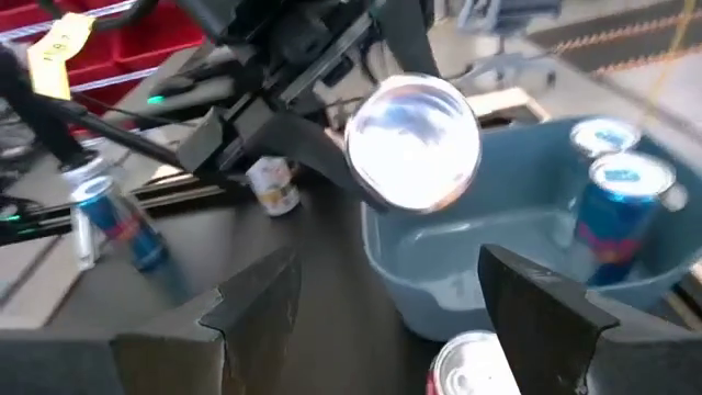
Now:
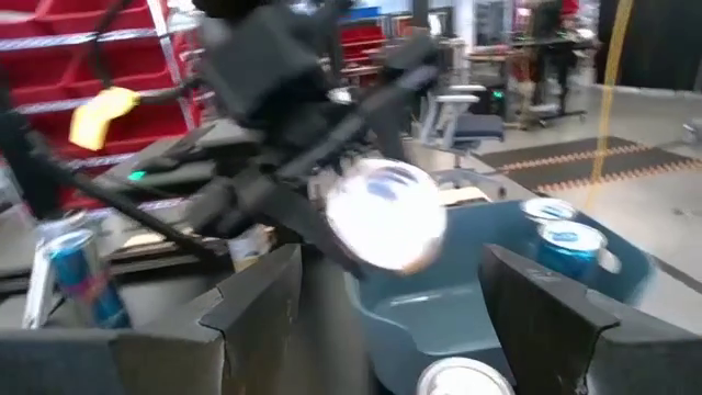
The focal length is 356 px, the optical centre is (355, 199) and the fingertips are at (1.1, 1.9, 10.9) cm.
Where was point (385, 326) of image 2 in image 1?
[403, 287]
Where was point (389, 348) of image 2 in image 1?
[411, 304]
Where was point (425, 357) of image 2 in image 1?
[448, 313]
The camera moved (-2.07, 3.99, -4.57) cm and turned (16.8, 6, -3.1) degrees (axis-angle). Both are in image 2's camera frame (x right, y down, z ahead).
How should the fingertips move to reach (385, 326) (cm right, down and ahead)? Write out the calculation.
Match in image 1: (403, 287)
Lens distortion: small
Without the rotation = (403, 287) rotated by (-16.8, -6, 3.1) degrees = (360, 411)
Parallax in y = 411 - 326 = 85 px
Pixels from centre = 411 - 199 = 212 px
Depth = (focal length · move down - pixels from centre · move ahead) / parallax = (356 · 3.99 - 212 · (-4.57)) / 85 = (1420.44 - (-968.84)) / 85 = 2389.28 / 85 = 28.1 cm
Right of the camera = (x - centre x) · depth / focal length = (385 - 355) · 28.1 / 356 = 2.4 cm
Down from the camera = (y - centre y) · depth / focal length = (326 - 199) · 28.1 / 356 = 10.0 cm
Offset = (right, down, depth) - fingertips = (2.4, 10.0, 28.1) - (1.1, 1.9, 10.9) = (1.3, 8.1, 17.2) cm
Between the fingers? no
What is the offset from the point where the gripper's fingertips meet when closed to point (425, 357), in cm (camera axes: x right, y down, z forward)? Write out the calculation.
Match in image 1: (448, 313)
Lens distortion: small
Without the rotation = (448, 313) rotated by (-16.8, -6, 3.1) degrees = (410, 445)
Parallax in y = 445 - 357 = 88 px
Pixels from centre = 445 - 199 = 246 px
Depth = (focal length · move down - pixels from centre · move ahead) / parallax = (356 · 3.99 - 246 · (-4.57)) / 88 = (1420.44 - (-1124.22)) / 88 = 2544.66 / 88 = 28.9 cm
Right of the camera = (x - centre x) · depth / focal length = (425 - 355) · 28.9 / 356 = 5.7 cm
Down from the camera = (y - centre y) · depth / focal length = (357 - 199) · 28.9 / 356 = 12.8 cm
Offset = (right, down, depth) - fingertips = (5.7, 12.8, 28.9) - (1.1, 1.9, 10.9) = (4.6, 10.9, 18.0) cm
Between the fingers? no
